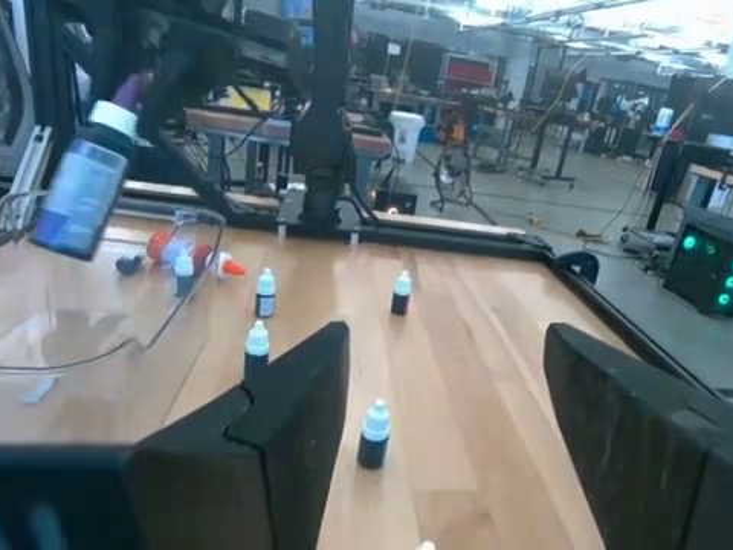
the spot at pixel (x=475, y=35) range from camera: 451 centimetres
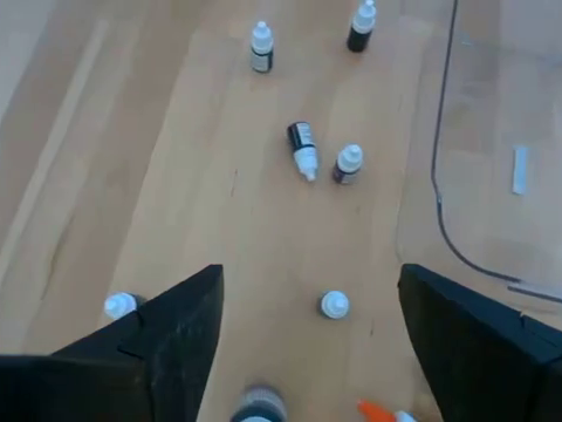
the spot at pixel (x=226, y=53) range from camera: 35 centimetres
